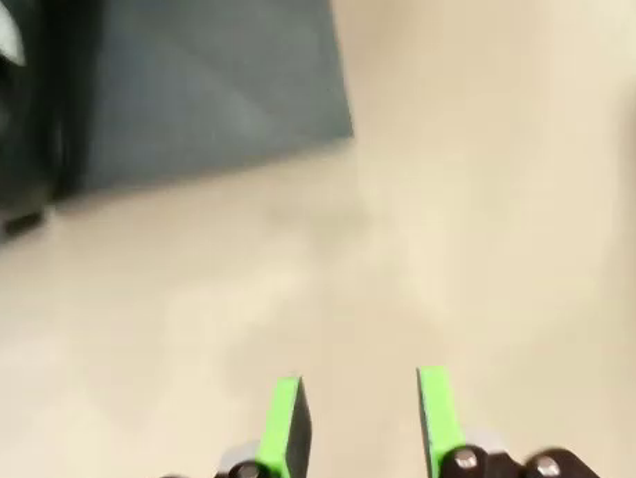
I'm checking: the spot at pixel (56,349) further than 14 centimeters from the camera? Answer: Yes.
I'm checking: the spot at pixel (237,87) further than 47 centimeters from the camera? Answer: No.
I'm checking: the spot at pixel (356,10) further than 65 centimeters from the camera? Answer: No.
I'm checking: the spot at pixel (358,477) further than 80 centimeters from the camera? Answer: No.
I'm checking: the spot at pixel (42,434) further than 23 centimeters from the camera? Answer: Yes.
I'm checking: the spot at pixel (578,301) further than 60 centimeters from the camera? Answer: No.
